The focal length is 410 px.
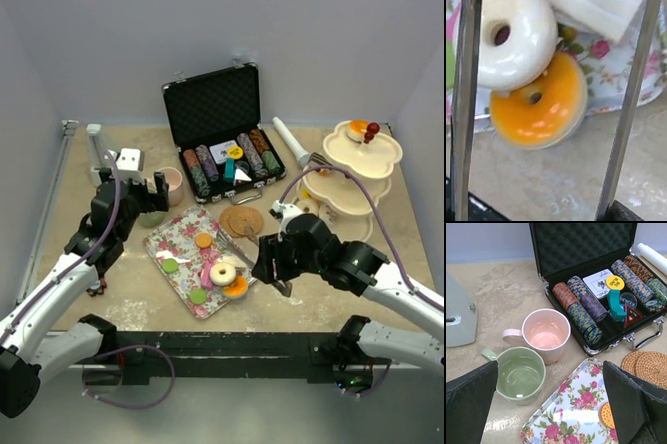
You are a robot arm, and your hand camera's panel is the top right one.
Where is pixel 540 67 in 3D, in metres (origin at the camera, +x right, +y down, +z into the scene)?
(-0.010, -0.026, 0.250)

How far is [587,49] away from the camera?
0.30m

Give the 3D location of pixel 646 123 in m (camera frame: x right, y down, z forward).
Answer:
(0.063, 0.010, 0.290)

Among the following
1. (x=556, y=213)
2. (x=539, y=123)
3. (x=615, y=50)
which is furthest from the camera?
(x=556, y=213)

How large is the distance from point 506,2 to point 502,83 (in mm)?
49

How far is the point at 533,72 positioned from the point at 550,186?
0.11 meters

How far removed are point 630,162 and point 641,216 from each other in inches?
1.60

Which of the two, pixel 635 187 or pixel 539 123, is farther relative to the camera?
pixel 635 187

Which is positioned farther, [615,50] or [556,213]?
[556,213]

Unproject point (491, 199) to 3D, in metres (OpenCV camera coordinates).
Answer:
(-0.055, 0.075, 0.337)

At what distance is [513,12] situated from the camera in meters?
0.25

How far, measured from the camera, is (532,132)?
0.867 ft

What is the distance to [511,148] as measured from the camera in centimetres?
32.7

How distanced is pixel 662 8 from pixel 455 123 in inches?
6.95

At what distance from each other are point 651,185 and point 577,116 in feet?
0.26

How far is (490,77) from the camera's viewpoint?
0.823 ft

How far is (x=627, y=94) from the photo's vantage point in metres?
0.28

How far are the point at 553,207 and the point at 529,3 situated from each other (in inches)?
6.13

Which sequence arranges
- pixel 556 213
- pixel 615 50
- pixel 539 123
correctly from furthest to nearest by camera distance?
pixel 556 213
pixel 615 50
pixel 539 123

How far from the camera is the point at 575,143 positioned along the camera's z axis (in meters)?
0.31

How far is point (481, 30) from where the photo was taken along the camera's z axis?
25.9 centimetres

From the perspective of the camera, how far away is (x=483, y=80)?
253 millimetres
